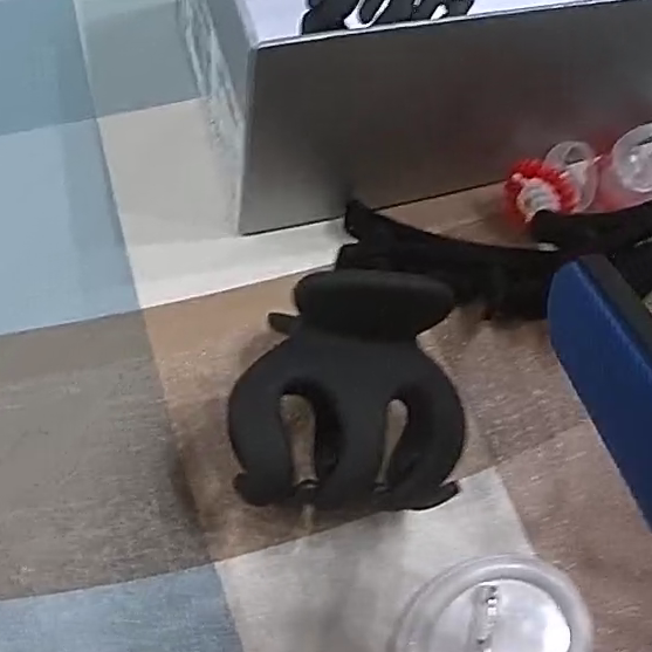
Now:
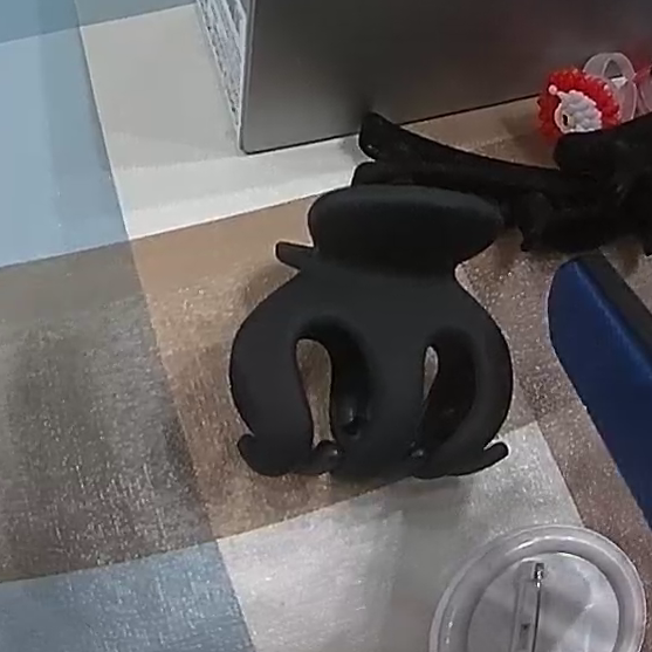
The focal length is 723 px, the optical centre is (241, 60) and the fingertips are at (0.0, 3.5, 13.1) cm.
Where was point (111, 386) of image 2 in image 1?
[124, 432]
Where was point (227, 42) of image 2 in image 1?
[227, 139]
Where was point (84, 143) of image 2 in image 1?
[101, 222]
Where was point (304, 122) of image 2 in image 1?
[295, 207]
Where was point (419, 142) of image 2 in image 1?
[395, 225]
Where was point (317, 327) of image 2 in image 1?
[299, 384]
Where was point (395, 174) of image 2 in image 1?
[373, 255]
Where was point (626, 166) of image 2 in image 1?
[586, 240]
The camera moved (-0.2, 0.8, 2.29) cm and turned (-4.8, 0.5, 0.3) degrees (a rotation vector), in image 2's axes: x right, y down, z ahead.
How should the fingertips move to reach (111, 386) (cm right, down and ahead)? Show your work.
Same point in image 1: (124, 432)
Lens distortion: too large to triangulate
Estimated depth: about 12.2 cm
Right of the camera: about -2.4 cm
Down from the camera: about 6.0 cm
Offset = (right, down, depth) - fingertips = (-2.4, 6.0, 12.2) - (0.0, 3.5, 13.1) = (-2.4, 2.5, -0.9) cm
Between the fingers? no
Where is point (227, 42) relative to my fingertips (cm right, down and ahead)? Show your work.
Same point in image 1: (227, 139)
Lens distortion: small
Corrected for the turn = (227, 139) rotated by (4.8, -0.5, -0.3) degrees = (221, 78)
Disparity in y = 78 - 42 = 36 px
Pixels from centre = 78 - 60 = 18 px
Depth = (focal length * move down - pixels from centre * move ahead) / disparity = (723 * 0.8 - 18 * 2.29) / 36 = (578.4 - 41.22) / 36 = 537.18 / 36 = 14.9 cm
Right of the camera = (x - centre x) * depth / focal length = (227 - 241) * 14.9 / 723 = -0.3 cm
Down from the camera = (y - centre y) * depth / focal length = (42 - 60) * 14.9 / 723 = -0.4 cm
Offset = (right, down, depth) - fingertips = (-0.3, -0.4, 14.9) - (0.0, 3.5, 13.1) = (-0.3, -3.9, 1.8) cm
Between the fingers? no
